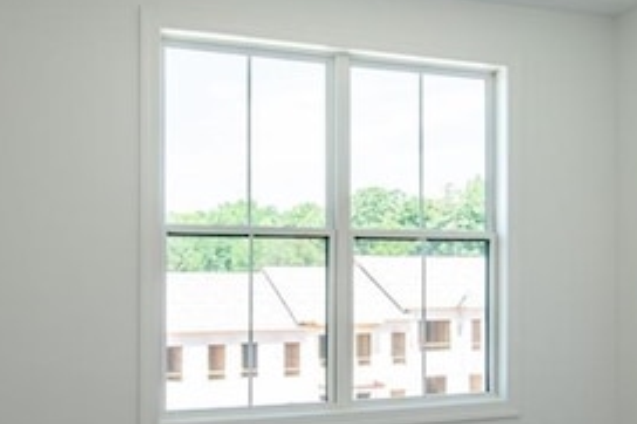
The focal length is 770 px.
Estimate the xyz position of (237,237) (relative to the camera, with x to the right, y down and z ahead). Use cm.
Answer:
(-38, 13, 358)

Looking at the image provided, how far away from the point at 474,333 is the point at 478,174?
0.85 metres

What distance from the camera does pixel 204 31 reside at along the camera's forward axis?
3.51 metres

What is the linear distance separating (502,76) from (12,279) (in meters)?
2.62

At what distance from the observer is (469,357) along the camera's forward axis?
399 centimetres

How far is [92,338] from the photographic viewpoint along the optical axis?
3226 mm

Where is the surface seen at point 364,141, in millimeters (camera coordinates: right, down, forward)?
(231, -343, 3875)

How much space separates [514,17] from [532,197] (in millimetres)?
951

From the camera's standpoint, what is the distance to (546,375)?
4020 mm

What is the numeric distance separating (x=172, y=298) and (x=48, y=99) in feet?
3.26

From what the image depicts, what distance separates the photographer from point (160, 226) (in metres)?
3.38

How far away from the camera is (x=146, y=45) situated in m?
3.40

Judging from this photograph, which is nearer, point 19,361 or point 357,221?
point 19,361

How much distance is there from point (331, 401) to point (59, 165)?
165 centimetres

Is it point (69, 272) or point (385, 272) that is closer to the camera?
point (69, 272)

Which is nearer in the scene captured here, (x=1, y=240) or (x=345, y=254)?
(x=1, y=240)

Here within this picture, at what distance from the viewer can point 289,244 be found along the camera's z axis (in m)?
3.68

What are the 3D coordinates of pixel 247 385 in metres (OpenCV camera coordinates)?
(-0.33, 0.82, 3.54)

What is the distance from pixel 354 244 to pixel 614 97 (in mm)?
1735

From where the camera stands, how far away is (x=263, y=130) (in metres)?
3.68

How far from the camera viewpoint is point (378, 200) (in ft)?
12.7
